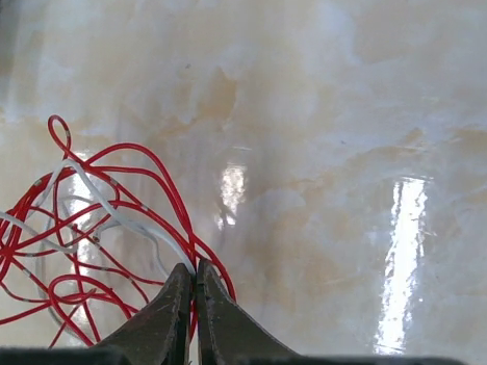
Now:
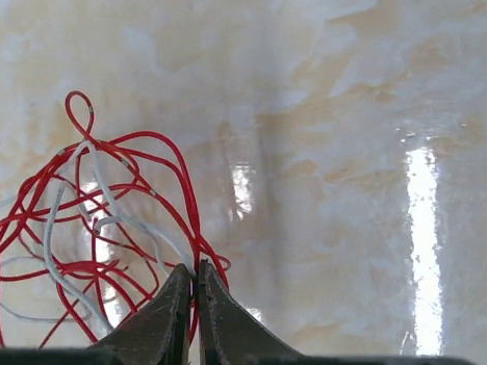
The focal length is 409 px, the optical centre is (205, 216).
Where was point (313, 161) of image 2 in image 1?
out of view
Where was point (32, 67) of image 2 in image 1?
[197, 24]
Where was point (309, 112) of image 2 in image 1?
out of view
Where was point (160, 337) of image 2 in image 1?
on the gripper
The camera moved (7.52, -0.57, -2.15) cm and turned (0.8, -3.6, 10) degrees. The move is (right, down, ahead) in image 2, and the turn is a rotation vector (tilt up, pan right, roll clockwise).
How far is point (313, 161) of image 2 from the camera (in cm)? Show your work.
In image 1: out of view, so can't triangulate
Estimated depth ≈ 16.4 cm
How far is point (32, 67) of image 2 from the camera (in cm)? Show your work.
In image 1: (197, 24)
Lens distortion: small
Without the rotation = (197, 24) rotated by (-0.8, 3.6, -10) degrees = (190, 33)
Disparity in x = 190 - 32 = 158 px
Pixels from centre = 190 - 205 = -15 px
Depth = (focal length * move right - pixels from centre * move ahead) / disparity = (409 * 7.52 - (-15) * (-2.15)) / 158 = (3075.68 - 32.25) / 158 = 3043.43 / 158 = 19.3 cm
